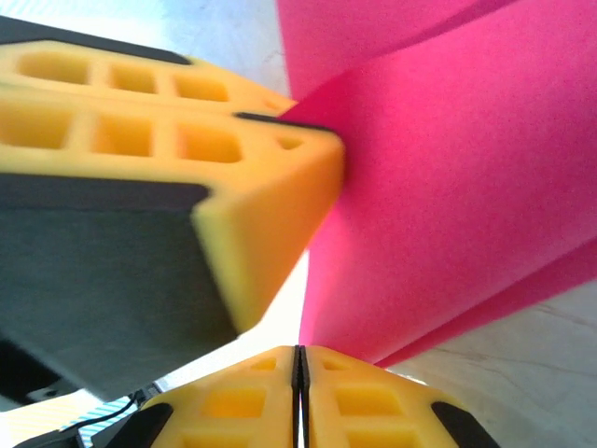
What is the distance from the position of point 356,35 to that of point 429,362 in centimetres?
6.9

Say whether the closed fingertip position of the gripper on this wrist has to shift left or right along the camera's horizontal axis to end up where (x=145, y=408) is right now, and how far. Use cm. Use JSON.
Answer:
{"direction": "left", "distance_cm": 2.7}

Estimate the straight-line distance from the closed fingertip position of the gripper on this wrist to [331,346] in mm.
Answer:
11

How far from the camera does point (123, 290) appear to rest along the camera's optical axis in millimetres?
51

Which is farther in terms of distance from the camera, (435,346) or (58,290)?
(435,346)

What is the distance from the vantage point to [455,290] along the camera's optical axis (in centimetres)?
6.6

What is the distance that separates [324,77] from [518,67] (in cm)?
4.0

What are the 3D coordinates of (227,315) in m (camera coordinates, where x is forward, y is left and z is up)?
(0.064, 0.012, -0.016)

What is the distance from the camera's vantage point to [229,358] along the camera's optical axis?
17.7cm

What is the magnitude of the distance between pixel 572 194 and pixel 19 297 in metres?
0.073

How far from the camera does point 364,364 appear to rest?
0.252 feet

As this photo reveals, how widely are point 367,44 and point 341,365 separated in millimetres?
64

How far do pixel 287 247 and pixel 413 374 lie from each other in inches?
1.81

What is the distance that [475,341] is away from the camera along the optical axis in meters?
0.070

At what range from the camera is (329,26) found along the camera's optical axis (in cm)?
7.4

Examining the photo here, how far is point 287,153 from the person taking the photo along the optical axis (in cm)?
6.2

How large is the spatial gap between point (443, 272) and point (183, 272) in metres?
0.045

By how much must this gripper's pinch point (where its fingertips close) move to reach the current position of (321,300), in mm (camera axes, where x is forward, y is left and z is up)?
(4, -6, 15)

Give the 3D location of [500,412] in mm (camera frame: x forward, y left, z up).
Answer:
(70, -40, -36)

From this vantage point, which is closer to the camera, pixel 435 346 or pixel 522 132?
pixel 522 132

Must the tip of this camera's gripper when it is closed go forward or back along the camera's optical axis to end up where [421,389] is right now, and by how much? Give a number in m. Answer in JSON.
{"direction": "back", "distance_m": 0.027}

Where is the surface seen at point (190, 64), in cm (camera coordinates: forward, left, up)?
(7.7, 2.2, 3.4)

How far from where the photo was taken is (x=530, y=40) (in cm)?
4.7

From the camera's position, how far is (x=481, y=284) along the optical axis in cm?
6.2

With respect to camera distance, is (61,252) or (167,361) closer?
(61,252)
